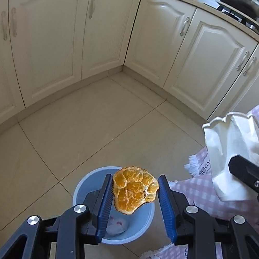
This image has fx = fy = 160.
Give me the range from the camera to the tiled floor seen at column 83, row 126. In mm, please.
895 mm.
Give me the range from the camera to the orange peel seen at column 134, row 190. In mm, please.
110 mm.
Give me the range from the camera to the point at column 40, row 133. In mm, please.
801 mm.
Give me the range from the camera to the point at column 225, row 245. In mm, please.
51 mm.
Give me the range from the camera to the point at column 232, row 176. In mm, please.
119 mm.
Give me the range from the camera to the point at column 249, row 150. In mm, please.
113 mm.
